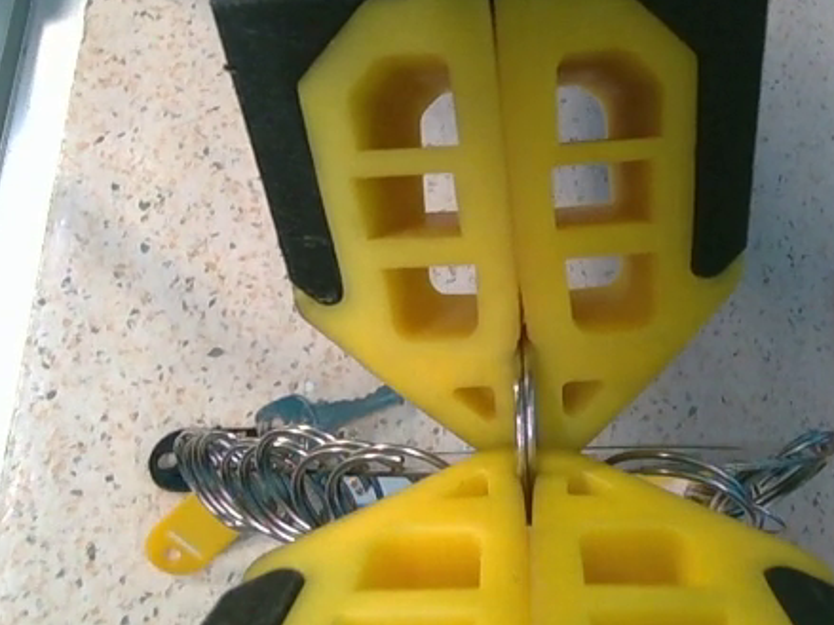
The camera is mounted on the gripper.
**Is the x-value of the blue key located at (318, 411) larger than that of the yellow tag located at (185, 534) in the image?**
Yes

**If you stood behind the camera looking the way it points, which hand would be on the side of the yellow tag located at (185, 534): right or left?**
Left

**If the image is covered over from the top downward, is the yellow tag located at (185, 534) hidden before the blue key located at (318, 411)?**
No

